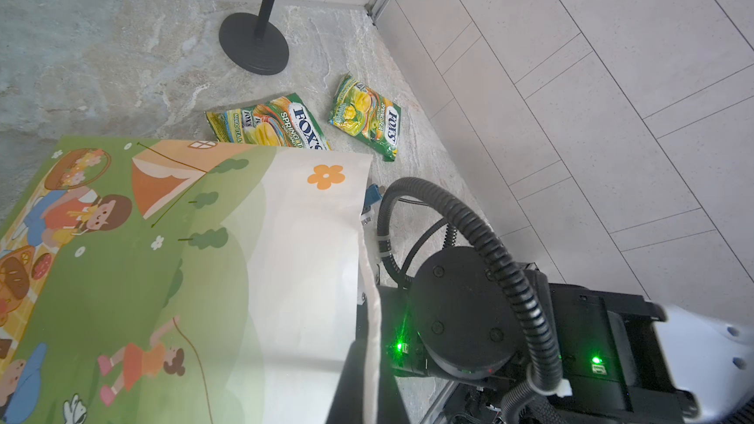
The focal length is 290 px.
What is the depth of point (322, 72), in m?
0.56
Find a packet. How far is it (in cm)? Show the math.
Position in the image: (363, 113)
Edges: (335, 95), (397, 137)
Span in the image = sqrt((397 - 335)^2 + (137 - 95)^2) = 75 px
True span: about 14.5 cm
Depth = focal length * true span / span in the image = 290 * 14.5 / 75 = 56.1 cm
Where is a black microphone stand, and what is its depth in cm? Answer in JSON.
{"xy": [253, 42], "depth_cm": 48.5}
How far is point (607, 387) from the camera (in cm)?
13.1
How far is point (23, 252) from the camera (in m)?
0.18
